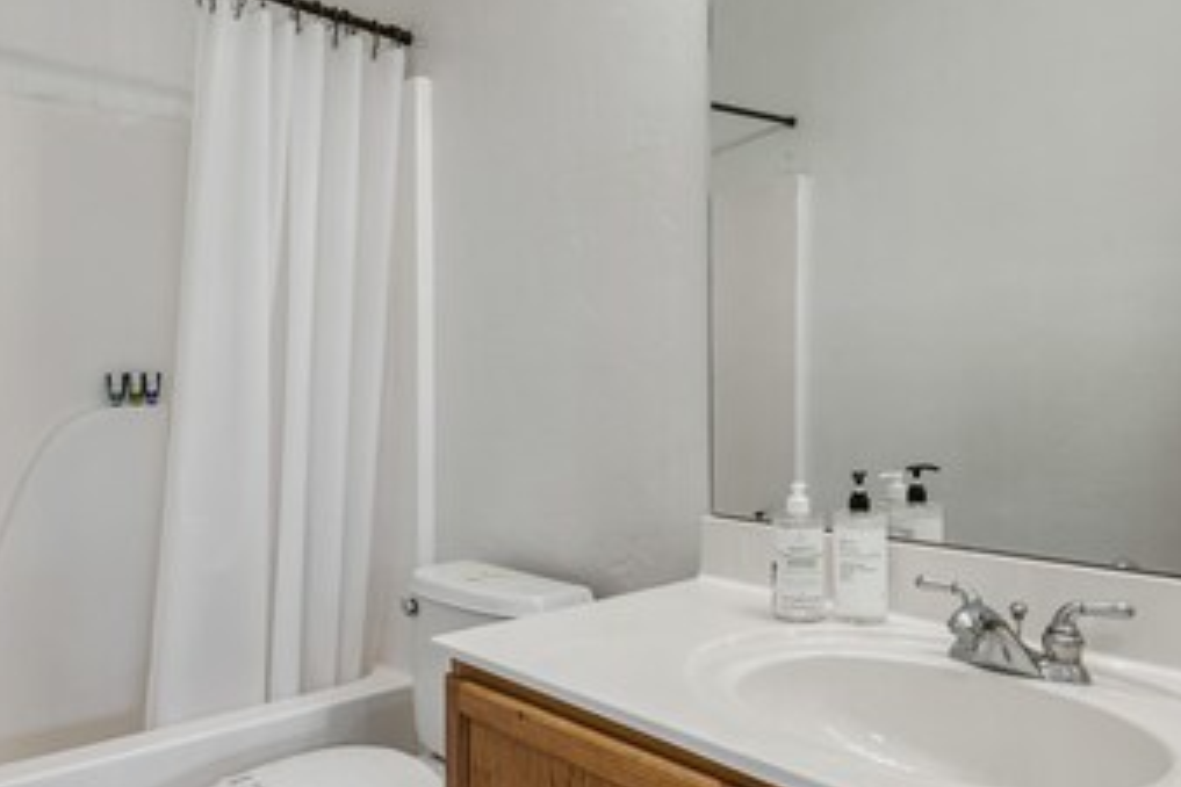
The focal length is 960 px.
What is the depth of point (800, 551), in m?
1.228
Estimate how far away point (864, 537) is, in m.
1.211
